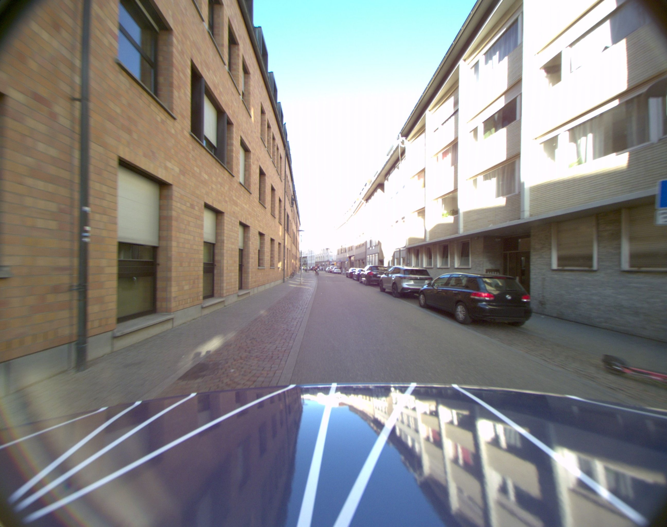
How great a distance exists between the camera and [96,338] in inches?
153

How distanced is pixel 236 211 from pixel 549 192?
1109 centimetres

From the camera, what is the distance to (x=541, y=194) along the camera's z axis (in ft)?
24.1

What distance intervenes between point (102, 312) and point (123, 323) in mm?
1068

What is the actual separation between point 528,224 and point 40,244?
36.7 ft

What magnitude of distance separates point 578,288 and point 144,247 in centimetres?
1149

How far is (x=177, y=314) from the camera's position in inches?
238

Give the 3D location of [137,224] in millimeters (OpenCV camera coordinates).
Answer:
(-4278, -893, 5068)

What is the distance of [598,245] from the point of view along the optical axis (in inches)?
247

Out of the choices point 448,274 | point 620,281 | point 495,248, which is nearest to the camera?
point 620,281

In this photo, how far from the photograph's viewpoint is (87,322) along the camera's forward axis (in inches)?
147

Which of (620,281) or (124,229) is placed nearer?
(124,229)

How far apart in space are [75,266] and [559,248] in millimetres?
11626

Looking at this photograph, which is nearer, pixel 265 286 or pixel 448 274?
pixel 448 274

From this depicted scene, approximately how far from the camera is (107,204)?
4063mm

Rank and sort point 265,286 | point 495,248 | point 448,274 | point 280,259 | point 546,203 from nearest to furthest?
point 546,203, point 495,248, point 448,274, point 265,286, point 280,259

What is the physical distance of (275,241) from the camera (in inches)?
692

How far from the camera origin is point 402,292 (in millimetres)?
11170

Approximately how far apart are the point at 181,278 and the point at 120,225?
6.24 ft

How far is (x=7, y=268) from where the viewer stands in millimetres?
2796

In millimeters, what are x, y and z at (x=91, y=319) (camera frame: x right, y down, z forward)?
(-3966, 870, 3813)

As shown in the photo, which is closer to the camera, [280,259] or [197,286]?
[197,286]

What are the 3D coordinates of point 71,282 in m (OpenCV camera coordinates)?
(-3.89, 0.24, 3.47)
